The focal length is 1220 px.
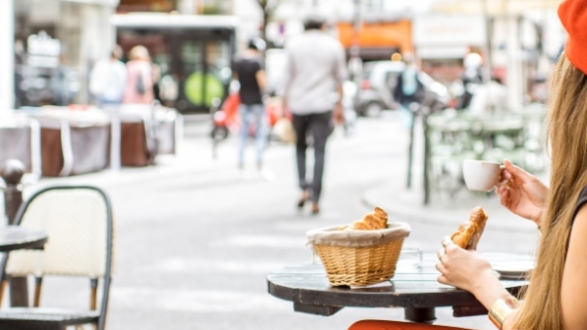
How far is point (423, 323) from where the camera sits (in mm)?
3716

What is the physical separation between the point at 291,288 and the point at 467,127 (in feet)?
36.1

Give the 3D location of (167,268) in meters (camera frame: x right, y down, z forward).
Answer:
(-1.02, 0.85, 10.03)

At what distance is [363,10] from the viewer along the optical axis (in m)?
53.0

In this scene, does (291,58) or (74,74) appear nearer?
(291,58)

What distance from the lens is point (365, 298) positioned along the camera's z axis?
349 cm

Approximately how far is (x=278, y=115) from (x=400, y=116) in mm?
16340

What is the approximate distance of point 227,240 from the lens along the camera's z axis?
38.2 feet

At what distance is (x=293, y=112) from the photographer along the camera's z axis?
42.9ft

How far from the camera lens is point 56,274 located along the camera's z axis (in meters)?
5.75

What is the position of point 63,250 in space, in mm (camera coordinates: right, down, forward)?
(-1057, 397, 5712)

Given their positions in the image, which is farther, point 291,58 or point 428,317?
point 291,58

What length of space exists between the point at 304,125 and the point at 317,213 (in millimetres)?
1093

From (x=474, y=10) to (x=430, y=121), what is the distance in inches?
260

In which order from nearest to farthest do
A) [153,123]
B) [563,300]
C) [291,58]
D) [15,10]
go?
[563,300] → [291,58] → [153,123] → [15,10]

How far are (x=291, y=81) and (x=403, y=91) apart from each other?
49.5ft

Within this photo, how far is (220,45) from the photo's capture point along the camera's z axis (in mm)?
35650

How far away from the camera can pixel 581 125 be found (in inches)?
116

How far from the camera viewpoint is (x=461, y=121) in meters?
14.5

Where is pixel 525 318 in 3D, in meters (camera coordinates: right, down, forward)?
(0.55, 0.37, 2.86)

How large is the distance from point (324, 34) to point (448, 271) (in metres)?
10.5

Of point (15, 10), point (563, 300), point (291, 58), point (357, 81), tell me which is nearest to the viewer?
point (563, 300)

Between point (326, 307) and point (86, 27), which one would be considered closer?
point (326, 307)
